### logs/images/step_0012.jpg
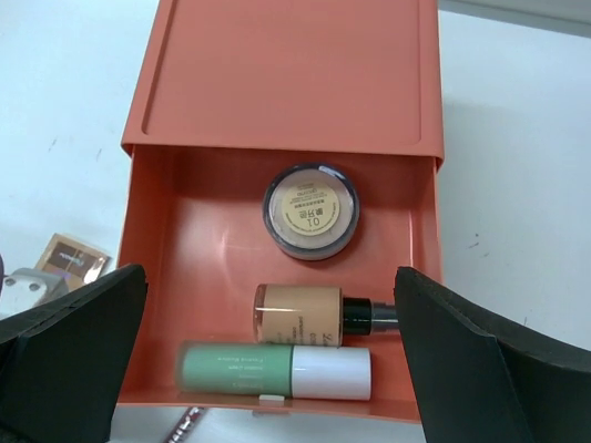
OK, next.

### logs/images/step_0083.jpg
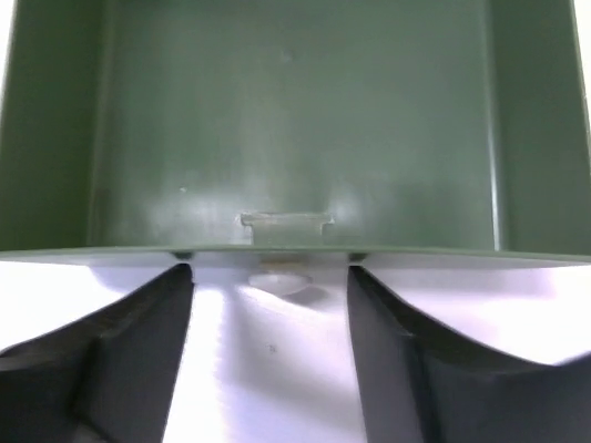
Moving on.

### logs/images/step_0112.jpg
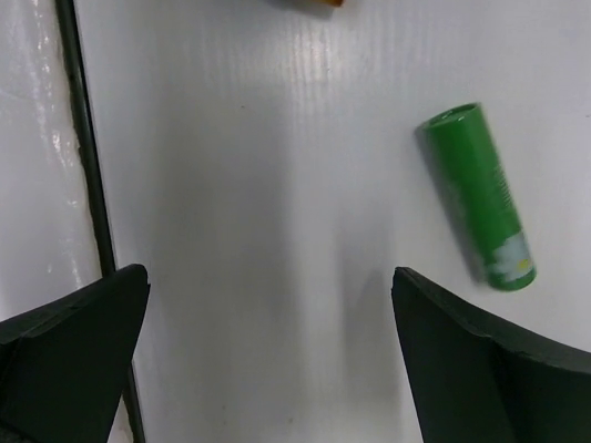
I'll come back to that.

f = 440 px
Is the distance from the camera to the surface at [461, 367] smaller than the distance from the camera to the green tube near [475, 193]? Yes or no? yes
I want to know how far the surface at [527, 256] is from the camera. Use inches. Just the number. 6.1
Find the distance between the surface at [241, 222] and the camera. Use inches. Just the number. 6.2
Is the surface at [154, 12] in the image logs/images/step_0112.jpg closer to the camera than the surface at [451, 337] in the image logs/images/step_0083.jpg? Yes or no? no
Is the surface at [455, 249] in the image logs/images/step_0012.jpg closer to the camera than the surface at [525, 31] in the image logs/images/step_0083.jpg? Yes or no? no
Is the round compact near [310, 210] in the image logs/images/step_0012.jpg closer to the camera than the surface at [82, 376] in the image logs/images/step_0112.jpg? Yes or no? no
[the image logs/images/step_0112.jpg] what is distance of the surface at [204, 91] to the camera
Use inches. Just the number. 5.8
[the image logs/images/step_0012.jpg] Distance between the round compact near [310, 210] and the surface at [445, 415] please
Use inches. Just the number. 7.3
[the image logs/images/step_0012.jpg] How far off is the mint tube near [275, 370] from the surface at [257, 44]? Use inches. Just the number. 7.9
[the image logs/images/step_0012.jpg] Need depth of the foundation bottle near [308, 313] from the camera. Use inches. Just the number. 10.0
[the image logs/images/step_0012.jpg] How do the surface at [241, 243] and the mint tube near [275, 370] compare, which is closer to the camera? mint tube near [275, 370]
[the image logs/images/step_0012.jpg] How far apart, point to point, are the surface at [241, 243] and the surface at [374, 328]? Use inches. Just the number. 4.2
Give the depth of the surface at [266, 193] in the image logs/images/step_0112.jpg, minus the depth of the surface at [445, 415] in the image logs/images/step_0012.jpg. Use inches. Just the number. 2.1
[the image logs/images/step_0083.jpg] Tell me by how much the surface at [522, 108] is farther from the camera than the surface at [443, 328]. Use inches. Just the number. 3.2
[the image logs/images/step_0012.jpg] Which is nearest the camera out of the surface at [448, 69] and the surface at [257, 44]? surface at [257, 44]
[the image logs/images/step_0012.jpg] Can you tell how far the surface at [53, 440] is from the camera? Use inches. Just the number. 3.6
